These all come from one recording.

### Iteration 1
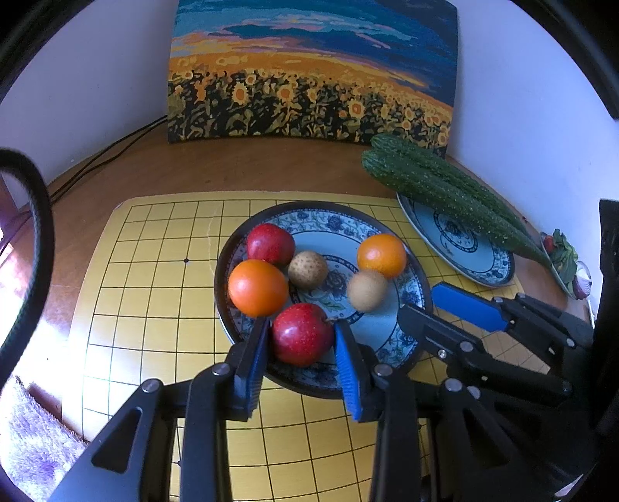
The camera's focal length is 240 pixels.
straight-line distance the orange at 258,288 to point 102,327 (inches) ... 5

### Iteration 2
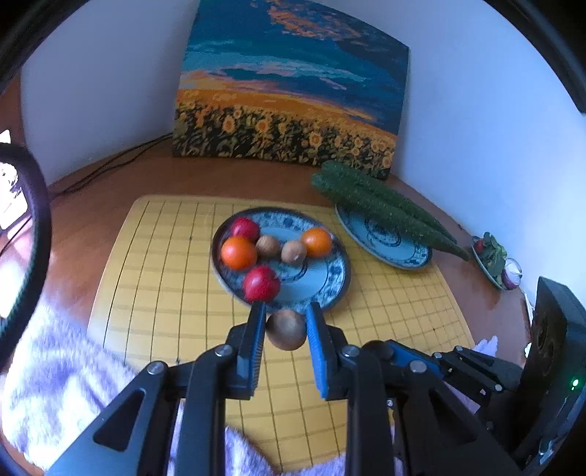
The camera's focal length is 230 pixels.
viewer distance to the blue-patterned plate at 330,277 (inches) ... 9
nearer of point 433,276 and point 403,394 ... point 403,394
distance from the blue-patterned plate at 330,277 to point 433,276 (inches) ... 8
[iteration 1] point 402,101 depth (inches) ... 12
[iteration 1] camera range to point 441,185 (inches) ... 8
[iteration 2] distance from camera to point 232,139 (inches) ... 15
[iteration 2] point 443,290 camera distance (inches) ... 11
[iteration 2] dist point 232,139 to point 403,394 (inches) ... 17
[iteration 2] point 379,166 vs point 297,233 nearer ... point 297,233
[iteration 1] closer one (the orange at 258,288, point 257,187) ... orange at 258,288
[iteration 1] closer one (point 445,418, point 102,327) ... point 445,418
